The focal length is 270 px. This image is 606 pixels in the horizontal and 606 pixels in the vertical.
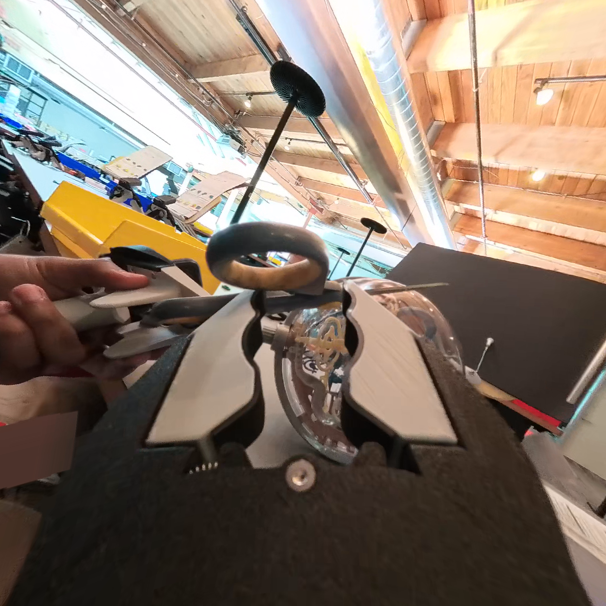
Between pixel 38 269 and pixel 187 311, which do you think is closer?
pixel 187 311

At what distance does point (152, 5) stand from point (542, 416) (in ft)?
21.90

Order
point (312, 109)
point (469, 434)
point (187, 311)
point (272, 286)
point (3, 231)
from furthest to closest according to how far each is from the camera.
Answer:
point (312, 109), point (3, 231), point (187, 311), point (272, 286), point (469, 434)

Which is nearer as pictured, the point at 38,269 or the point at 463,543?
the point at 463,543

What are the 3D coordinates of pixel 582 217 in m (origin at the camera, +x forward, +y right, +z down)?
(3.447, 3.665, -1.114)

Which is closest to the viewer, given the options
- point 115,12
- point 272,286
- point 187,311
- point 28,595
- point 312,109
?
point 28,595

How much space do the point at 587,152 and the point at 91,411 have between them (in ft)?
13.49

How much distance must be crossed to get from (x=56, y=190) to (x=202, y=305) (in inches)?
22.37

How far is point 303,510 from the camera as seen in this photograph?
4.7 cm

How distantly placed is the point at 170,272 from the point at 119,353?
0.06m

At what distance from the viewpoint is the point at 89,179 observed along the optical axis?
2.18 m

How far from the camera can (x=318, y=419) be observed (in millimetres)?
258

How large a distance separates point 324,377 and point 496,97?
3.97 metres

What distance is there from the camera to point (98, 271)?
0.630ft

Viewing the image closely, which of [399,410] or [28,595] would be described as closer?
[28,595]

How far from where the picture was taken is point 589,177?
316.6 cm

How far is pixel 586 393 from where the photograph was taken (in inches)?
16.35

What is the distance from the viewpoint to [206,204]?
1.40m

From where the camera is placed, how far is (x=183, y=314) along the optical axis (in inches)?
5.98

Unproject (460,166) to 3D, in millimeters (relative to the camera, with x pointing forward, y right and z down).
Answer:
(4076, 2402, -2073)

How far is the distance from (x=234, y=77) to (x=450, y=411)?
19.379 ft

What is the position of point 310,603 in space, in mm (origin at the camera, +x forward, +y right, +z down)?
(37, 1, 43)

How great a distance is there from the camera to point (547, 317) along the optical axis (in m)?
0.51
